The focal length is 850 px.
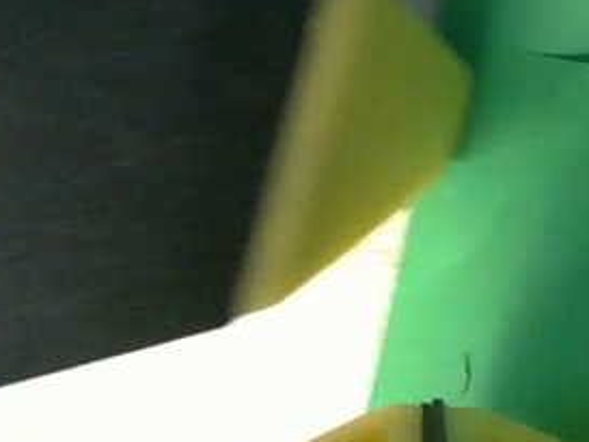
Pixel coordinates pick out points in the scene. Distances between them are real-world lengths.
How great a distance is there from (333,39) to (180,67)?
13 millimetres

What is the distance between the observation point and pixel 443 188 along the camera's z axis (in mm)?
112

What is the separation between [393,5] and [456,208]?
0.040 m

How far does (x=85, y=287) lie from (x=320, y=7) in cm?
3.1

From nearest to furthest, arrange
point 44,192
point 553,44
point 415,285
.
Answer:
point 44,192, point 553,44, point 415,285

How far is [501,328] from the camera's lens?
10.9 centimetres

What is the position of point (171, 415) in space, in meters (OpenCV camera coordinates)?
(-0.022, 0.036, 0.168)

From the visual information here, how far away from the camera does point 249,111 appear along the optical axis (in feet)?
0.243

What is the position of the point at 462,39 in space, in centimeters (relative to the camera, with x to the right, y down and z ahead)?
(2.1, -2.3, 10.5)

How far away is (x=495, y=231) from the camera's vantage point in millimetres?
107

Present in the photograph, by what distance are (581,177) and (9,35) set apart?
0.064m

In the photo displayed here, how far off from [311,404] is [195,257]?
6.6cm

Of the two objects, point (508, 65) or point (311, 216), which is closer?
point (311, 216)

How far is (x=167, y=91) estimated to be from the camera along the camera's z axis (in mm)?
71

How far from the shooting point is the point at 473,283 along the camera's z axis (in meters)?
0.111

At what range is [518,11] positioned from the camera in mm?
98

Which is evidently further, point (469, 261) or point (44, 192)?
point (469, 261)

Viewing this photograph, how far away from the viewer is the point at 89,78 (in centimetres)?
6.8

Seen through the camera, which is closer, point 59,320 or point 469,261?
point 59,320

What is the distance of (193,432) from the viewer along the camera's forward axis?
6.45 inches

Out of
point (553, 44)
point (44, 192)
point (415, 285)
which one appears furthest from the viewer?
point (415, 285)

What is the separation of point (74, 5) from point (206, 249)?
0.080ft

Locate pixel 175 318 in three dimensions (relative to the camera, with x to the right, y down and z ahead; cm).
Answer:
(-1.0, 0.9, 8.0)
